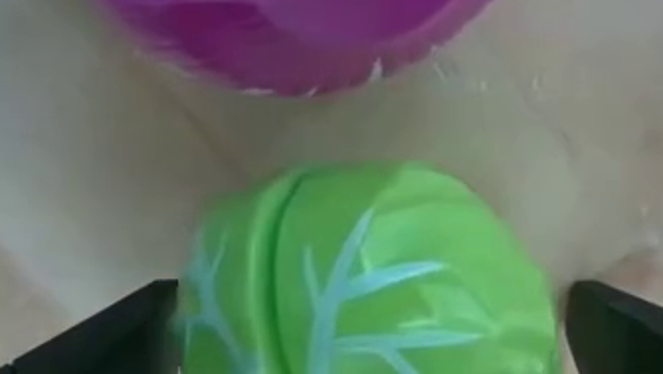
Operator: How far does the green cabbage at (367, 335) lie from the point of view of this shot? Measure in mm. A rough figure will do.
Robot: 75
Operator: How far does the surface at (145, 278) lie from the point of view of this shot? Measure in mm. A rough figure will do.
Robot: 120
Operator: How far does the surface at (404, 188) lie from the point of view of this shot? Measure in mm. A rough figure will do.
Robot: 81
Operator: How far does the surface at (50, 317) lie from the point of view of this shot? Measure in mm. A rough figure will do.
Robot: 125
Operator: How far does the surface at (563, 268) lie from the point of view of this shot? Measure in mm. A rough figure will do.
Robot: 109
